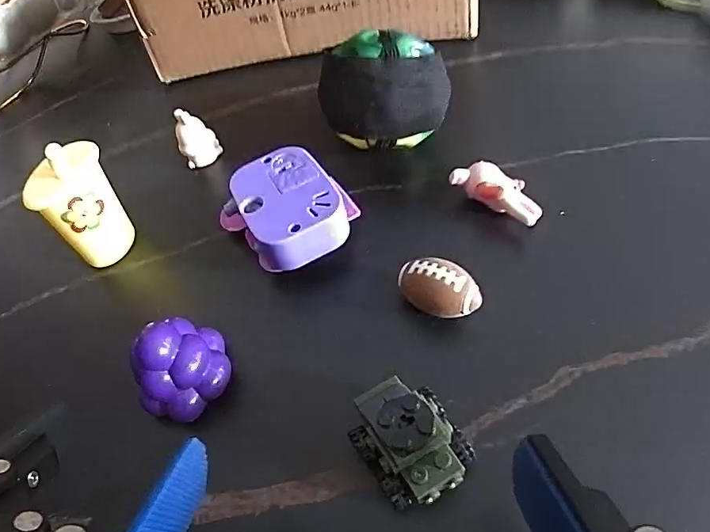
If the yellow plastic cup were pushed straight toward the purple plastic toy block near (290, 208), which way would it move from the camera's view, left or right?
right

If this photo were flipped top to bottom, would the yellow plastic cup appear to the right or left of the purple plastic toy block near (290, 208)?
left

